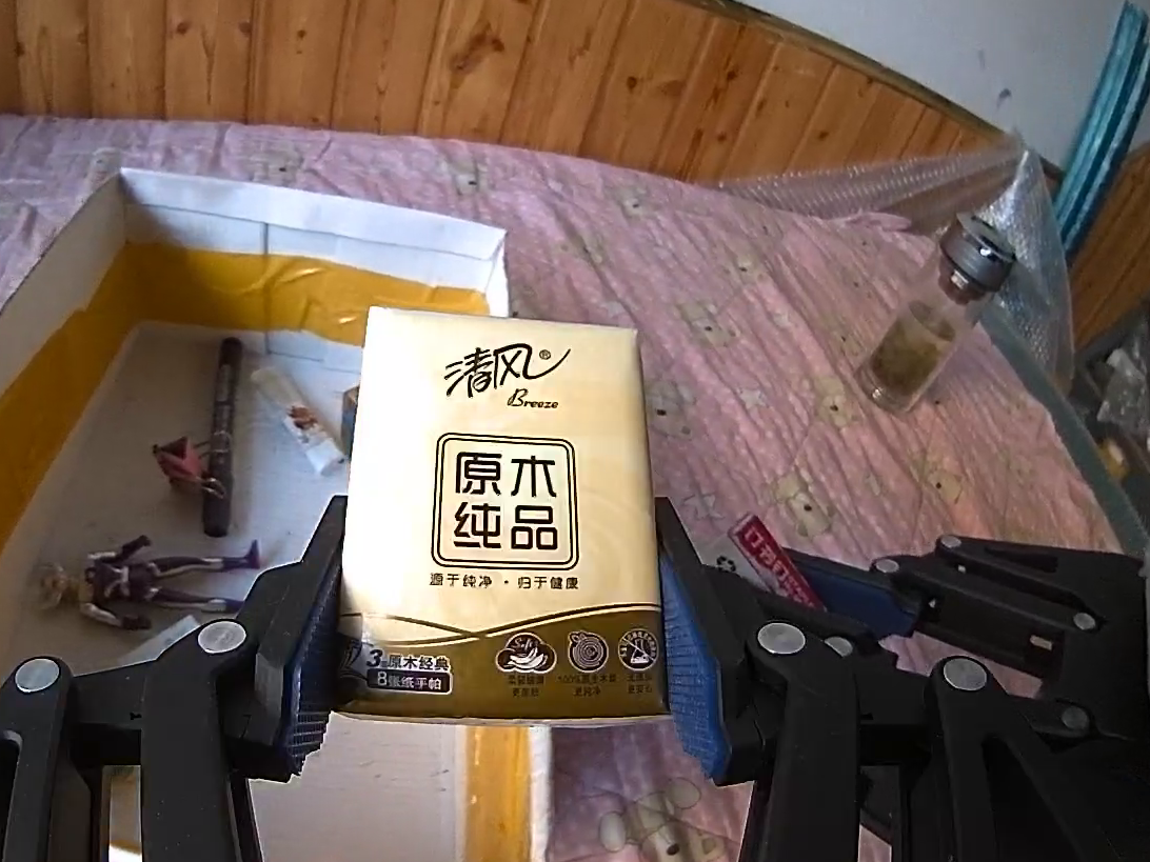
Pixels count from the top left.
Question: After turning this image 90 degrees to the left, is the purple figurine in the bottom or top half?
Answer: bottom

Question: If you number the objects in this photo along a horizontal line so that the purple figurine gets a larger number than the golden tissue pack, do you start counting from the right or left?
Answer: right

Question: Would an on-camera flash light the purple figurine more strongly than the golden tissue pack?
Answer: no

